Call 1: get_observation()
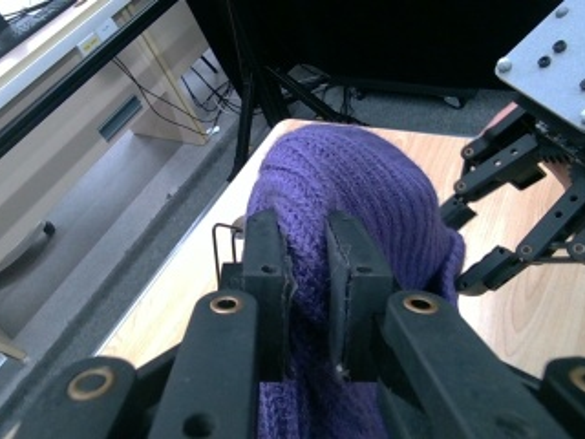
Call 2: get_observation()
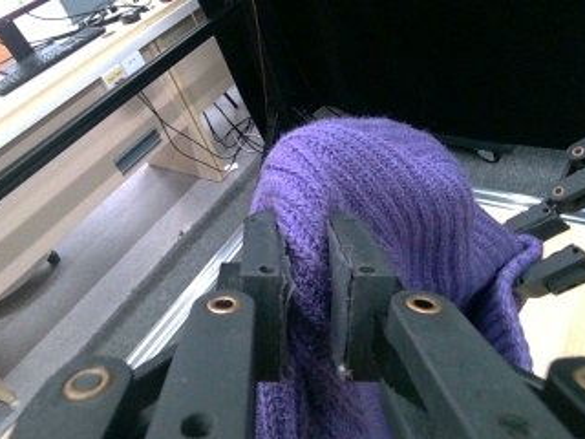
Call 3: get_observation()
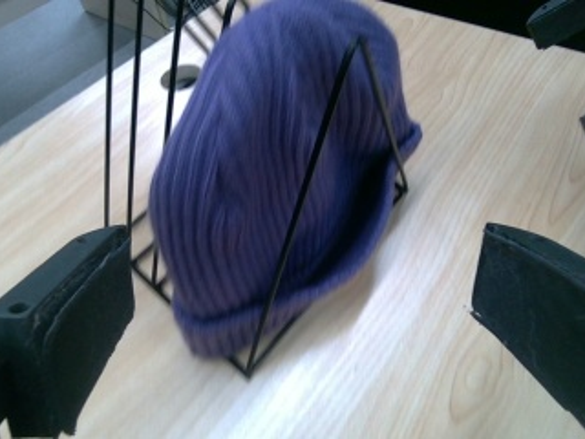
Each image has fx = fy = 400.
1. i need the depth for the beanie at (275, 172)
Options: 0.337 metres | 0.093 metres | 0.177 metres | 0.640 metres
0.177 metres
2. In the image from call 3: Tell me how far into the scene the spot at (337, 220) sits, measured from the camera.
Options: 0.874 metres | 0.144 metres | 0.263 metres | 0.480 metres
0.263 metres
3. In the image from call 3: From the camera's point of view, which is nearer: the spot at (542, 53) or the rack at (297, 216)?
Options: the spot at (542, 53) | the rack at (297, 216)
the rack at (297, 216)
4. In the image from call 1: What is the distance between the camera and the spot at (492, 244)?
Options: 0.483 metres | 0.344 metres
0.483 metres
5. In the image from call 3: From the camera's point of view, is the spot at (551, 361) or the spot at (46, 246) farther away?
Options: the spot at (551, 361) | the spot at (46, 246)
the spot at (46, 246)
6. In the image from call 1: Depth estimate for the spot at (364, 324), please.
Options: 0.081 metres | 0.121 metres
0.081 metres
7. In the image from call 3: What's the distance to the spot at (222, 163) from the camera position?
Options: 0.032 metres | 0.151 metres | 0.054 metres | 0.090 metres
0.151 metres
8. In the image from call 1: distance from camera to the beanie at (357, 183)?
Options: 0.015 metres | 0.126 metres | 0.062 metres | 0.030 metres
0.126 metres
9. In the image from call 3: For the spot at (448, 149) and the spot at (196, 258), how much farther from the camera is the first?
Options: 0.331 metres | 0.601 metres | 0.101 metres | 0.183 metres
0.183 metres
